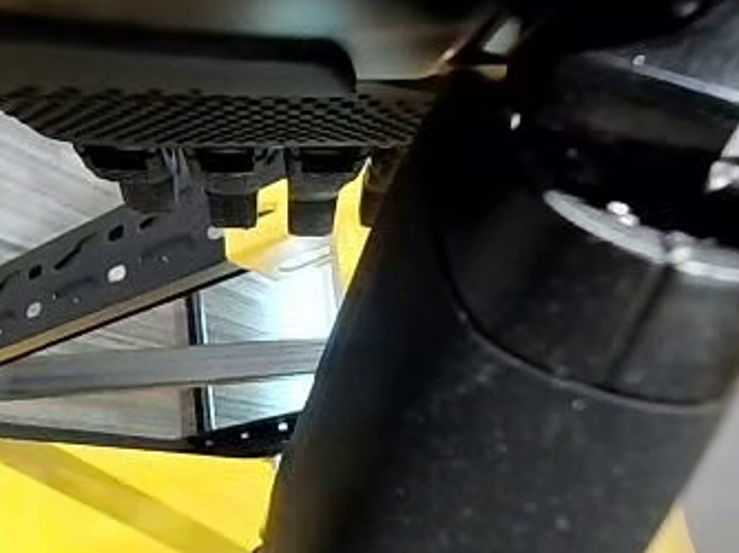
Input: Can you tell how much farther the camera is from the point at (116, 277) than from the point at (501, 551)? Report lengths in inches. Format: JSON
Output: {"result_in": 8.6}
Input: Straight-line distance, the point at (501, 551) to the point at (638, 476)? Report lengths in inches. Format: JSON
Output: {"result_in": 0.6}
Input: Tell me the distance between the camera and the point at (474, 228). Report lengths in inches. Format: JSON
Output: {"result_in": 2.4}
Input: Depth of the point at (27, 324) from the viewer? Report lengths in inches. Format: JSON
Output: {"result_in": 12.1}
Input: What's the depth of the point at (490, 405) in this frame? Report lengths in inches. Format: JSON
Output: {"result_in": 2.5}
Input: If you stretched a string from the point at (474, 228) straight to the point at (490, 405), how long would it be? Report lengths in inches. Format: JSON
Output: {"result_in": 0.7}
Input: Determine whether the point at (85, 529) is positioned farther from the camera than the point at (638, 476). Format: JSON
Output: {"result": true}
